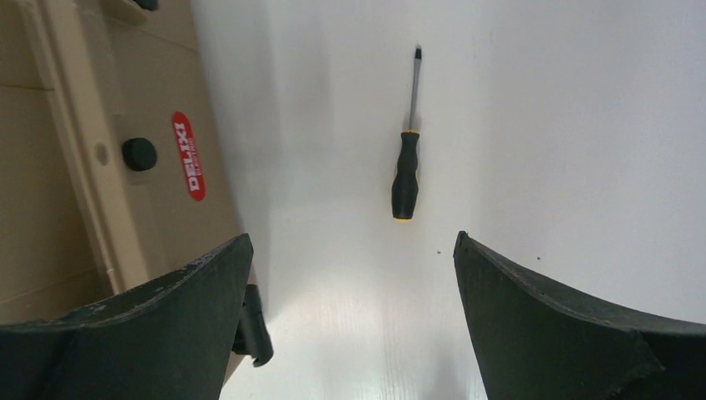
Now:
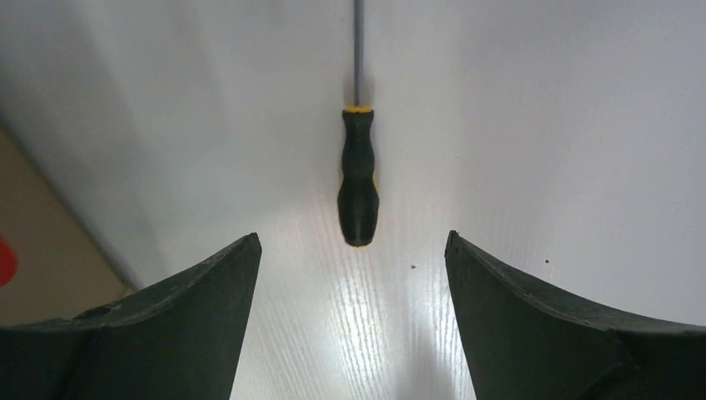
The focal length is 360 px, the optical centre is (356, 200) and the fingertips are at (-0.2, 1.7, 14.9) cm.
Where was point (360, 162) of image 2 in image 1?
[409, 161]
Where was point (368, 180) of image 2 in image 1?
[412, 173]
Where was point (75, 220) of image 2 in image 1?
[227, 188]
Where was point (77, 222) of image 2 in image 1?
[228, 189]
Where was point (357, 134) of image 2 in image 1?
[408, 144]
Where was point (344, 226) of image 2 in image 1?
[394, 203]
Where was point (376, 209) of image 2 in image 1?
[416, 194]
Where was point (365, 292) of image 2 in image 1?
[403, 261]
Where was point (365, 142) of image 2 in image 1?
[413, 150]
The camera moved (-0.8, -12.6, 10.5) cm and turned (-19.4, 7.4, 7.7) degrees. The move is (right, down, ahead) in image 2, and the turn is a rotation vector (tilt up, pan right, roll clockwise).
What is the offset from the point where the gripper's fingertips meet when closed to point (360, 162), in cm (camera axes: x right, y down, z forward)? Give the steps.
In image 1: (409, 161)
Lens distortion: small
Corrected for the turn = (409, 161) rotated by (19.4, -7.4, -7.7) degrees = (350, 25)
Disparity in y = 25 - 162 = -137 px
Pixels from centre = 25 - 200 = -175 px
Depth = (focal length * move down - pixels from centre * move ahead) / disparity = (360 * (-12.6) - (-175) * 10.5) / (-137) = (-4536 - (-1837.5)) / (-137) = -2698.5 / (-137) = 19.7 cm
Right of the camera = (x - centre x) * depth / focal length = (360 - 356) * 19.7 / 360 = 0.2 cm
Down from the camera = (y - centre y) * depth / focal length = (162 - 200) * 19.7 / 360 = -2.1 cm
From the fingertips = (right, down, depth) - fingertips = (0.2, -2.1, 19.7) - (-0.2, 1.7, 14.9) = (0.4, -3.8, 4.8) cm
Between the fingers? no
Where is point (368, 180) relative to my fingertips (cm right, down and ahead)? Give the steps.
In image 1: (412, 173)
Lens distortion: small
Corrected for the turn = (412, 173) rotated by (19.4, -7.4, -7.7) degrees = (355, 38)
Disparity in y = 38 - 180 = -142 px
Pixels from centre = 38 - 200 = -162 px
Depth = (focal length * move down - pixels from centre * move ahead) / disparity = (360 * (-12.6) - (-162) * 10.5) / (-142) = (-4536 - (-1701)) / (-142) = -2835 / (-142) = 20.0 cm
Right of the camera = (x - centre x) * depth / focal length = (368 - 356) * 20.0 / 360 = 0.7 cm
Down from the camera = (y - centre y) * depth / focal length = (180 - 200) * 20.0 / 360 = -1.1 cm
From the fingertips = (right, down, depth) - fingertips = (0.7, -1.1, 20.0) - (-0.2, 1.7, 14.9) = (0.9, -2.8, 5.1) cm
Between the fingers? no
